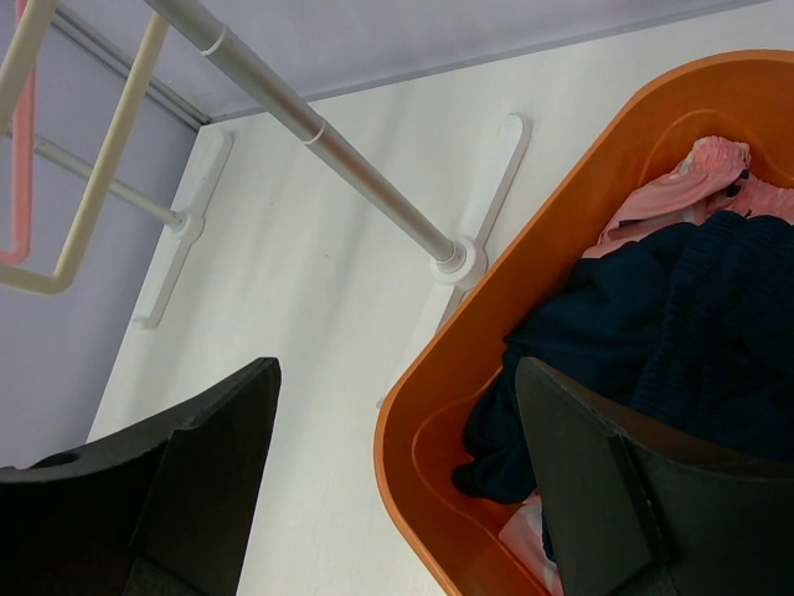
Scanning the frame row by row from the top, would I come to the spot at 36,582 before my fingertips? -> no
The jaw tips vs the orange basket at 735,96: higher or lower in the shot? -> lower
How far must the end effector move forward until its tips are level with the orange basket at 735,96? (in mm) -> 236
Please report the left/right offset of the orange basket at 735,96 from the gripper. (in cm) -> right 22.9
